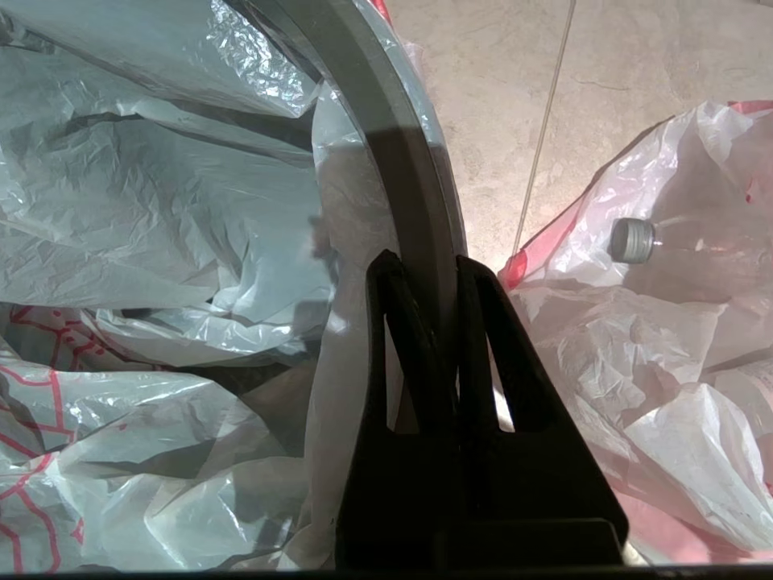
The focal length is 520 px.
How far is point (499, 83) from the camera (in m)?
0.363
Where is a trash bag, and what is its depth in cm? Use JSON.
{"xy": [723, 482], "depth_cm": 14.2}
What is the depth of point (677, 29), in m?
0.358
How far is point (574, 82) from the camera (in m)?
0.360
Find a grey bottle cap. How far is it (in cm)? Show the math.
Position in the image: (634, 230)
Edges: (629, 262), (635, 219)
Span in the image = √((635 − 629)² + (262 − 219)²) = 43 px
Actual span ≈ 2.8 cm
Distance from the camera = focal length × actual span / span in the image = 520 × 2.8 / 43 = 33.9 cm
